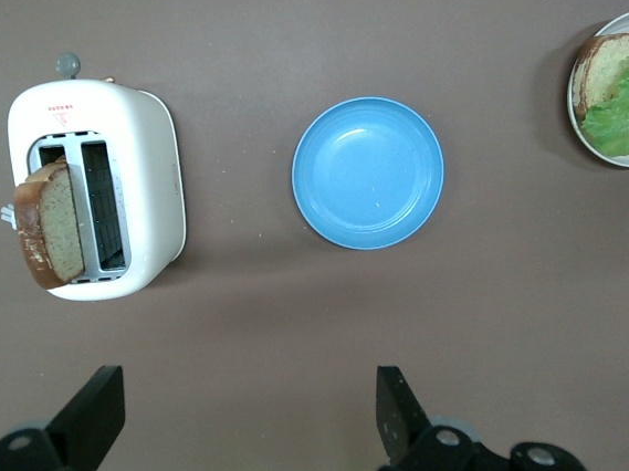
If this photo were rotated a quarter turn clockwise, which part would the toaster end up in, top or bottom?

Top

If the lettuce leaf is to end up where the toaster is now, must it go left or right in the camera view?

Left

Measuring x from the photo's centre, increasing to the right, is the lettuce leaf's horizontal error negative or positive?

Positive

